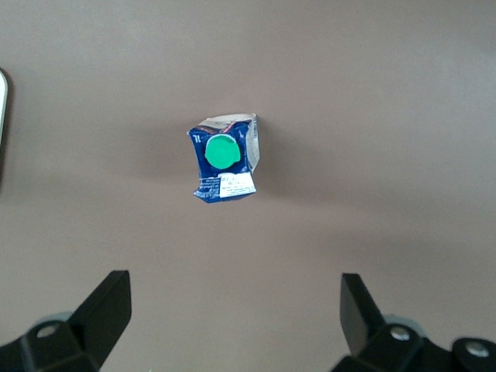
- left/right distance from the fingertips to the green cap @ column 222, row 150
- I'd say 27 millimetres to the left.
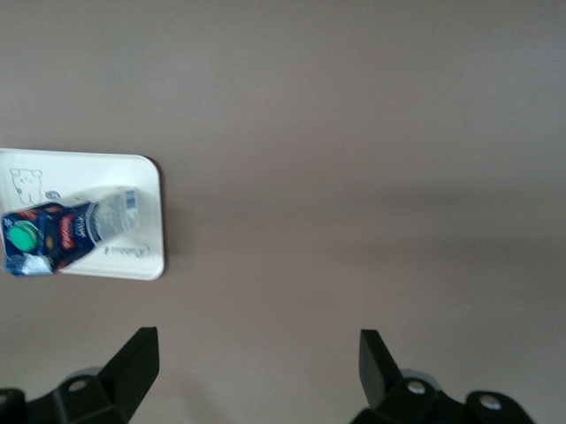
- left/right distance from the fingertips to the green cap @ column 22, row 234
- I'd say 291 millimetres to the left.
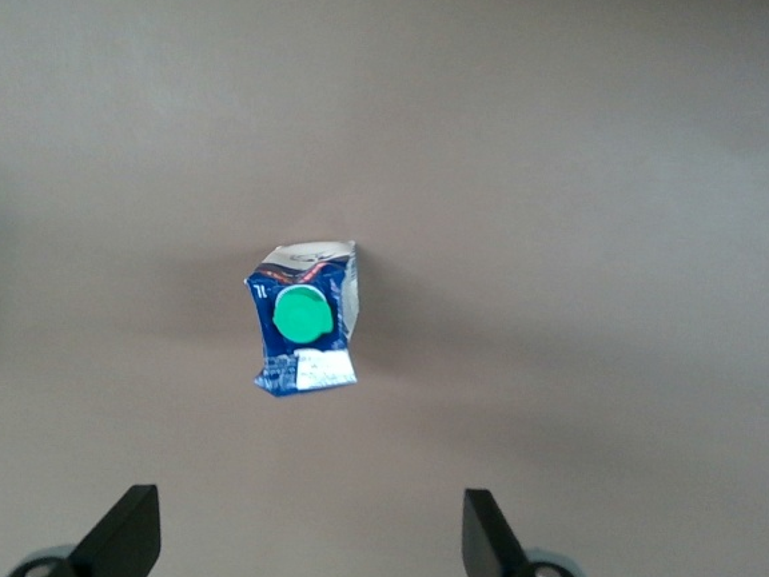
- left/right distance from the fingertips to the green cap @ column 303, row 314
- I'd say 15 millimetres to the left.
